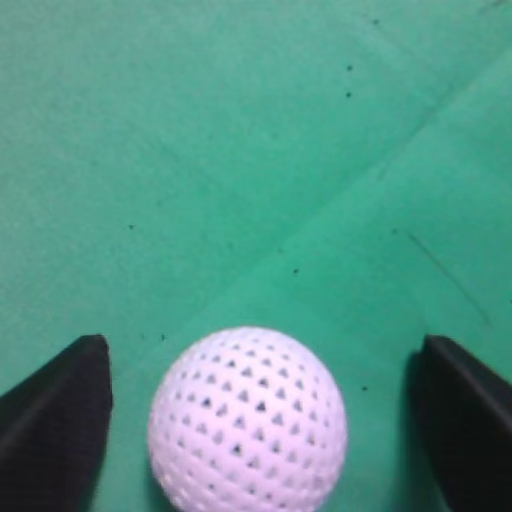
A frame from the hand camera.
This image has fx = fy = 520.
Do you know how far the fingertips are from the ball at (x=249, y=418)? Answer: The ball at (x=249, y=418) is 29 mm away.
